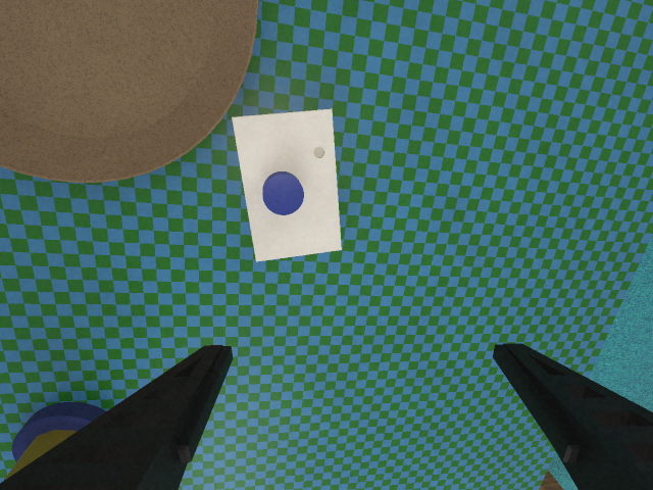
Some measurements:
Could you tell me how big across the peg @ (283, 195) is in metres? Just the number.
0.032
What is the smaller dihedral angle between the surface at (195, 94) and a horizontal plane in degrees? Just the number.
31
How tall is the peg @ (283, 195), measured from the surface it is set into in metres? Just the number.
0.017
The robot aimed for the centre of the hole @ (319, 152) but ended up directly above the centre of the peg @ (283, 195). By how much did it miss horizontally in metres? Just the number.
0.043
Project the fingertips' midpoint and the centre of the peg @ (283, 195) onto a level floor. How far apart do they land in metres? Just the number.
0.012
